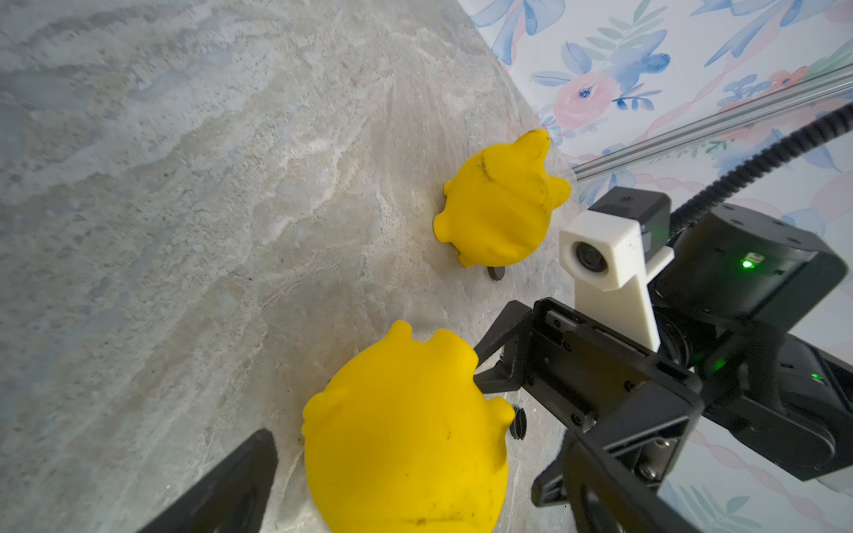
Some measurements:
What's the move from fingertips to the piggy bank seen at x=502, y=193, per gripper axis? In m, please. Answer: 0.070 right; 0.029 up; 0.192 forward
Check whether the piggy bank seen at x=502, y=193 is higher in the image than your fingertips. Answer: yes
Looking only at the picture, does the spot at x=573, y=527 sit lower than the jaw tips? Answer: yes
